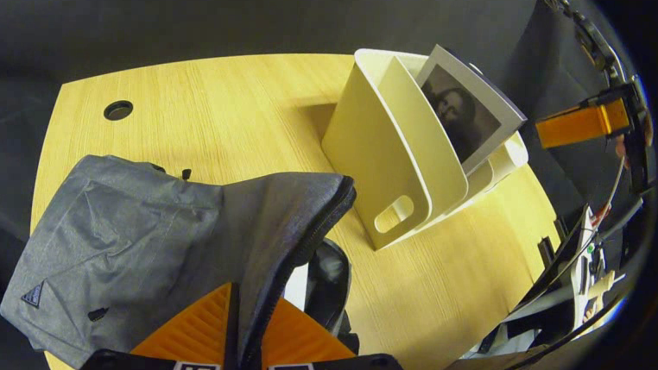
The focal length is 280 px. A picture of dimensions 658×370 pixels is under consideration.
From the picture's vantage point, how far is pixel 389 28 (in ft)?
2.059

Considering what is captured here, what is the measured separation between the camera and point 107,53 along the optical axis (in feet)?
1.118

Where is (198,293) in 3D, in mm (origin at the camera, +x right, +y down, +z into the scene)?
(-114, 117, 217)

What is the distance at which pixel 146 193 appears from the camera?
27.0 centimetres

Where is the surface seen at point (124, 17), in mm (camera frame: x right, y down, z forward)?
(-319, -342, 295)

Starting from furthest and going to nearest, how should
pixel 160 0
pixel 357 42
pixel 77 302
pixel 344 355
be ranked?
pixel 357 42, pixel 160 0, pixel 77 302, pixel 344 355

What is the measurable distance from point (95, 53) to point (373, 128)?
1.695 ft

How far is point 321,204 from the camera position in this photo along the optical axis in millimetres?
123

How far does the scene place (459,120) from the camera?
0.362 metres

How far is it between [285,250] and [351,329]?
26.3 centimetres

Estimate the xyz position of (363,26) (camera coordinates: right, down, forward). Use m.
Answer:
(0.122, -0.446, 0.599)

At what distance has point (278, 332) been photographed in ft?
0.312

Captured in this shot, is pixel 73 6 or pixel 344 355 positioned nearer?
pixel 344 355

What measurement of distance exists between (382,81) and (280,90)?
8.49 inches

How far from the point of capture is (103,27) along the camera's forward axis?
284mm

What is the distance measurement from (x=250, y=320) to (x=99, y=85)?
57.6 cm

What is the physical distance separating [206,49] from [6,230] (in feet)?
2.420

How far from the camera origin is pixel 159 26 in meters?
0.357

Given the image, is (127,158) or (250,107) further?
(250,107)

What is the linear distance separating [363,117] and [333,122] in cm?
7.8

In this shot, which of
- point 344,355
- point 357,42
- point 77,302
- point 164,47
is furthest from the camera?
point 357,42

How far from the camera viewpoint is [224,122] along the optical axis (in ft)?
1.371

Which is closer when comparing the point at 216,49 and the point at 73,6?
the point at 73,6
